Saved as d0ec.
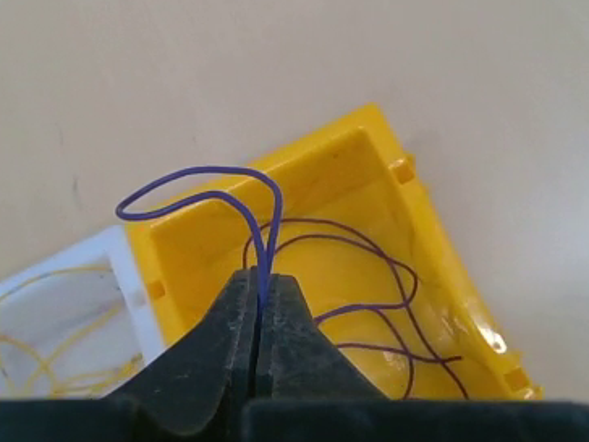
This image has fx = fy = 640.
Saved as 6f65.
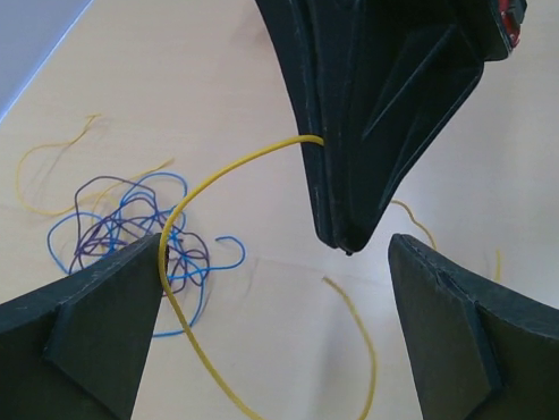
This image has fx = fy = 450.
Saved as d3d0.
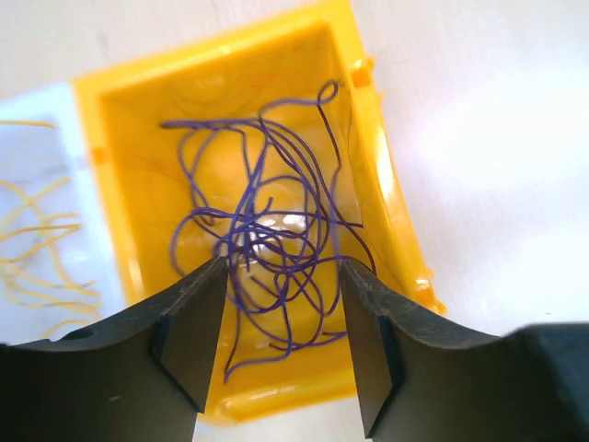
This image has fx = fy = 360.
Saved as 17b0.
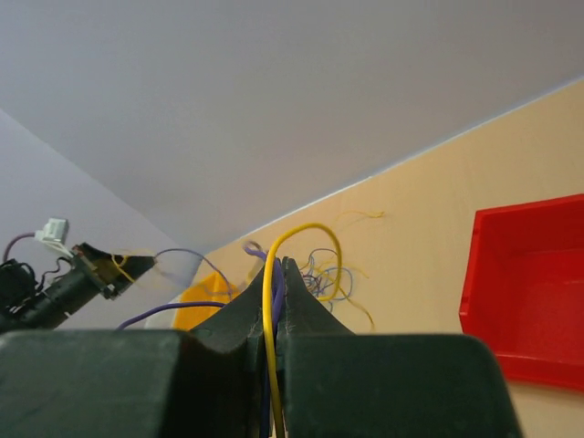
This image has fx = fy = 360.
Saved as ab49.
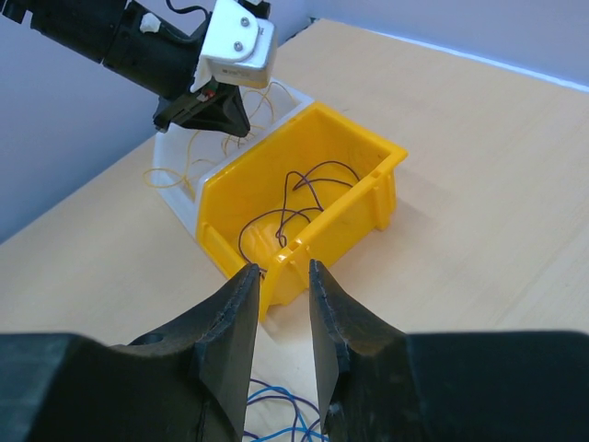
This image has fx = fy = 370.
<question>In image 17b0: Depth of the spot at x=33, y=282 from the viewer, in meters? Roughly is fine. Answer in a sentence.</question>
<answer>The depth is 0.53 m.</answer>
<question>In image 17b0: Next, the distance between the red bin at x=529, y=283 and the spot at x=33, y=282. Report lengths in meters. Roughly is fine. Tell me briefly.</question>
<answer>Just about 0.66 m.</answer>
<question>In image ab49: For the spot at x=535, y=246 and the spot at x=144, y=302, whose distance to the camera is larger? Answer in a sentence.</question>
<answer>That's the spot at x=144, y=302.</answer>
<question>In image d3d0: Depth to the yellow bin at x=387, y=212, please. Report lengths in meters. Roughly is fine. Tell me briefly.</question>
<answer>Estimated at 0.15 m.</answer>
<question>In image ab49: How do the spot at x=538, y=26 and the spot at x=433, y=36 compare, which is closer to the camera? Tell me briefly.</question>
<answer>The spot at x=538, y=26, I think.</answer>
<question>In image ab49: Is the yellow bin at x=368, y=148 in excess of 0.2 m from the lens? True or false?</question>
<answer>true</answer>
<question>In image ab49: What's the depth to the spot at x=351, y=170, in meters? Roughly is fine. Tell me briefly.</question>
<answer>Approximately 0.38 m.</answer>
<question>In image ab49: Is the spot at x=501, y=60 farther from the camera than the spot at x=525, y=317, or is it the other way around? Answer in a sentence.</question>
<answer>The spot at x=501, y=60 is farther.</answer>
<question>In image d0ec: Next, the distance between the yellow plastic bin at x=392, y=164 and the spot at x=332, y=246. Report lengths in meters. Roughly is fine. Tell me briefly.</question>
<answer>Straight line: 0.08 m.</answer>
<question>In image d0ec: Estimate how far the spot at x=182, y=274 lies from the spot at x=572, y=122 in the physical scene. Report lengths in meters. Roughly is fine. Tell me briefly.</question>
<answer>0.21 m or so.</answer>
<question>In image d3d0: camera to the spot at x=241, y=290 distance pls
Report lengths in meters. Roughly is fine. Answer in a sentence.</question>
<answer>The spot at x=241, y=290 sits about 0.23 m away.</answer>
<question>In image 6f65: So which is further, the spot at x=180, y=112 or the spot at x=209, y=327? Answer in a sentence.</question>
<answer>That's the spot at x=180, y=112.</answer>
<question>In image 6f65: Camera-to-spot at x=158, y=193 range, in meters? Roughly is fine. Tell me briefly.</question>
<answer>0.43 m from the camera.</answer>
